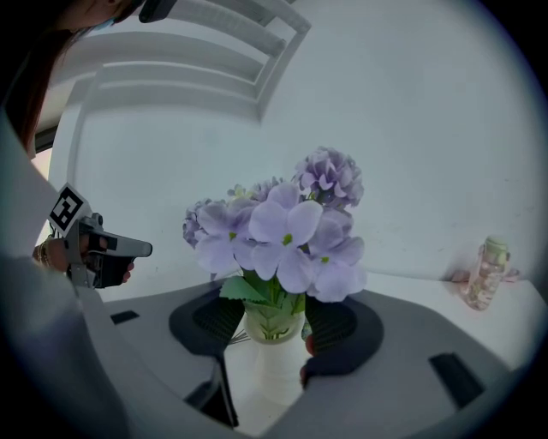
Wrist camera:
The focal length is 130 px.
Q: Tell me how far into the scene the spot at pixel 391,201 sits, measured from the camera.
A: 33.3 centimeters
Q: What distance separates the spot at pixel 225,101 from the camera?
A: 55.7 centimeters
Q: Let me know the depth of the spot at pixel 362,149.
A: 36.4 centimeters
